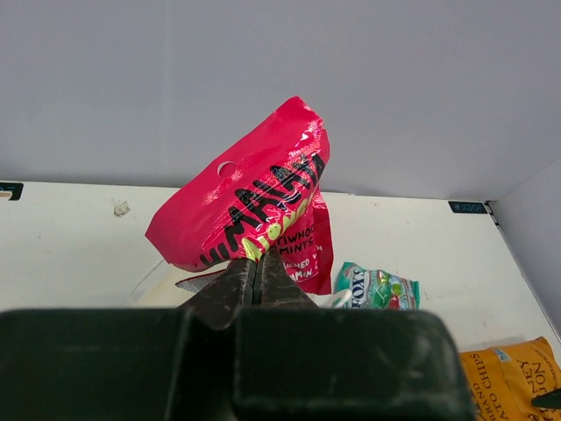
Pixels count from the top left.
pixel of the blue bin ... Not in this picture.
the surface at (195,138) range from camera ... 55 centimetres.
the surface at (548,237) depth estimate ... 76 centimetres.
